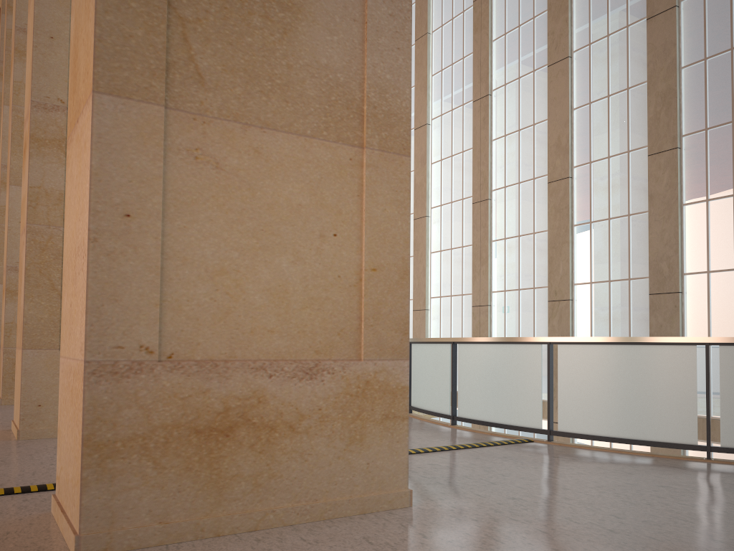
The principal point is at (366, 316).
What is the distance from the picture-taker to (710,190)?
1475cm

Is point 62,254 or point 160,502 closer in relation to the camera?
point 160,502

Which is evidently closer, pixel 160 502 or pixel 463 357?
pixel 160 502

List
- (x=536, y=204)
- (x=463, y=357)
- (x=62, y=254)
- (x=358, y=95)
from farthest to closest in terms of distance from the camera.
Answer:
(x=536, y=204) → (x=463, y=357) → (x=62, y=254) → (x=358, y=95)

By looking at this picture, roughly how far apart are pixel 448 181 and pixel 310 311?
18.1m

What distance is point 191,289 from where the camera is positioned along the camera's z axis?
5261mm

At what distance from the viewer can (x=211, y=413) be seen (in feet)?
17.4

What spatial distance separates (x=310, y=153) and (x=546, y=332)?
14290mm

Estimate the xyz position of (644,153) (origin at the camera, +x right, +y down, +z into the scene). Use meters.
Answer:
(7.10, -4.20, 16.25)

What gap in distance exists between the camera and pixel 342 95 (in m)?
6.10

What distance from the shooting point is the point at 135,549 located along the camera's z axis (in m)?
4.91

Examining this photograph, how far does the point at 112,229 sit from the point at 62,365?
67.2 inches

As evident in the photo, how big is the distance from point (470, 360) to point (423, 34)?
1675 cm

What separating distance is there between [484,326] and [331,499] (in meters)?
15.6

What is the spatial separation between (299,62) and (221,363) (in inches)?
113

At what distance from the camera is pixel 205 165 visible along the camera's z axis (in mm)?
5358

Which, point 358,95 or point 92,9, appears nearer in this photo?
point 92,9

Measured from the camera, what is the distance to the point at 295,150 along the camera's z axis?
19.1ft

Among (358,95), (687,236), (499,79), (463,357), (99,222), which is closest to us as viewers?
(99,222)

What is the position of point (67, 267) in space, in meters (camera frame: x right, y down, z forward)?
(-2.75, -0.45, 5.81)

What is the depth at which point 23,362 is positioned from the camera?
408 inches

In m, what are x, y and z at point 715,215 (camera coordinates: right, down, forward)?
(8.03, -2.34, 14.64)

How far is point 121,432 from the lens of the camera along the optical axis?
4.91 m
